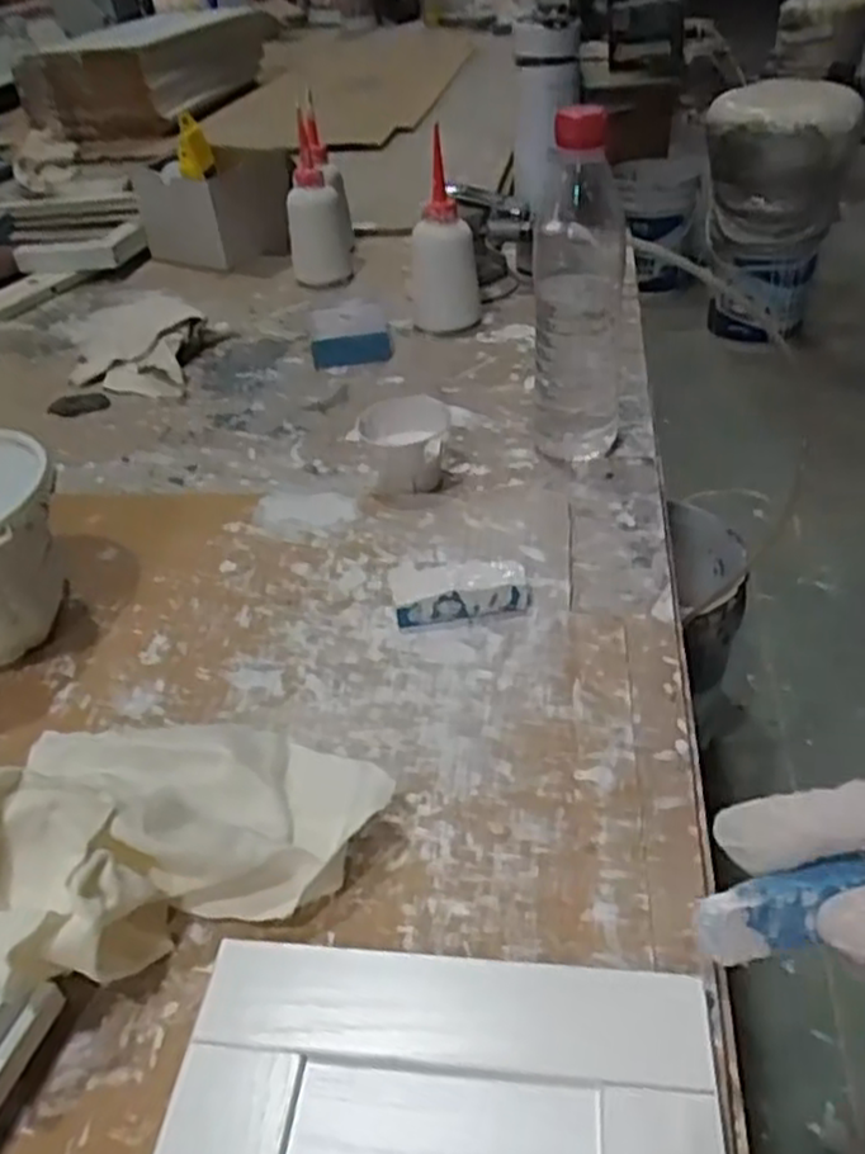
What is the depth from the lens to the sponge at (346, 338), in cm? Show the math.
Edges: (310, 333), (390, 333)
Actual size across the view ≈ 7.3 cm
Apparent size = 390 - 310 = 80 px
Focal length ≈ 890 px
Distance = focal length × actual size / apparent size = 890 × 7.3 / 80 = 81.2 cm
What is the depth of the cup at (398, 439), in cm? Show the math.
Edges: (404, 396), (404, 493)
Actual size across the view ≈ 6.7 cm
Apparent size = 493 - 396 = 97 px
Distance = focal length × actual size / apparent size = 890 × 6.7 / 97 = 61.5 cm
